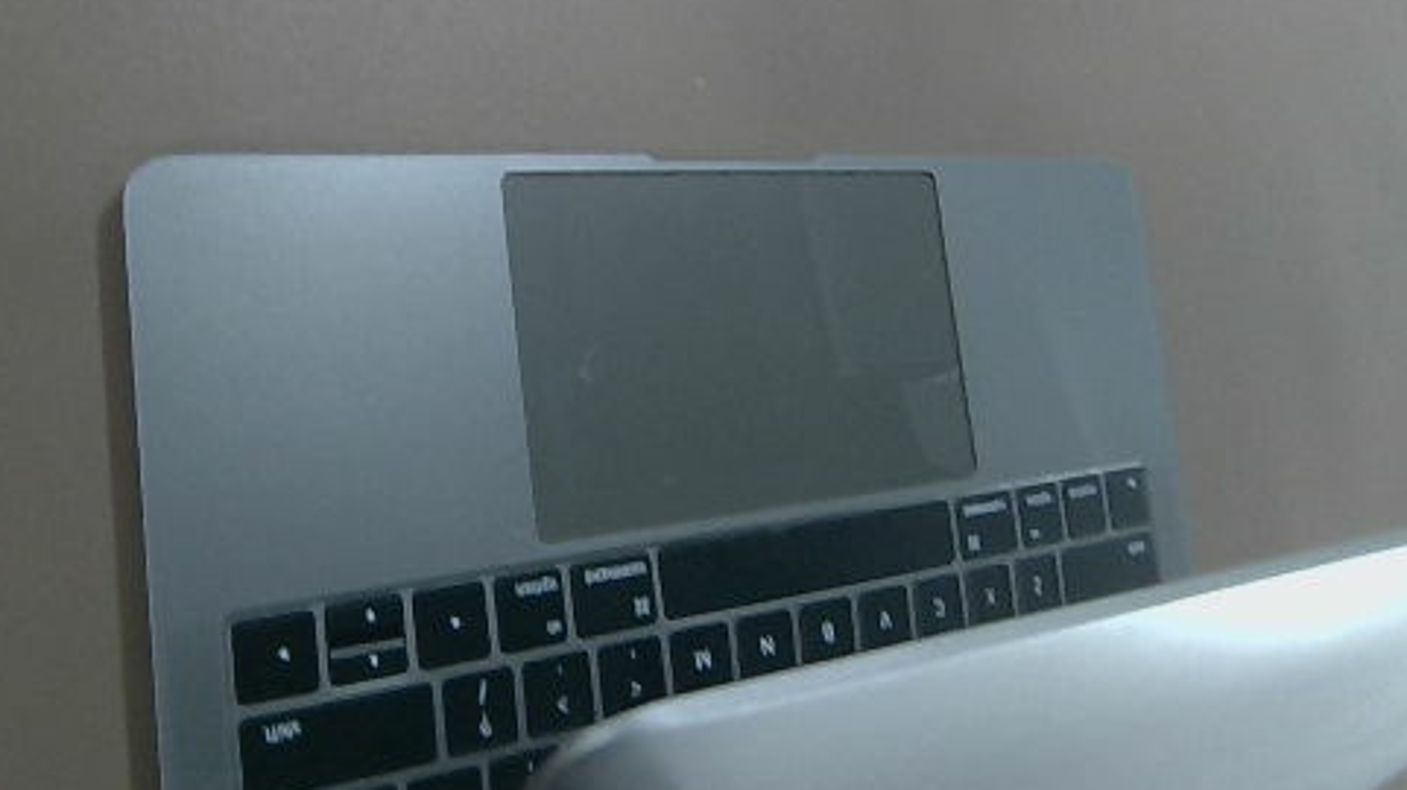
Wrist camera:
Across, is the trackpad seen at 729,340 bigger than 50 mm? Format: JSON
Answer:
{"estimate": true}
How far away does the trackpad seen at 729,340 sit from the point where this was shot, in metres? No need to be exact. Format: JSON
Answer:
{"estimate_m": 0.34}
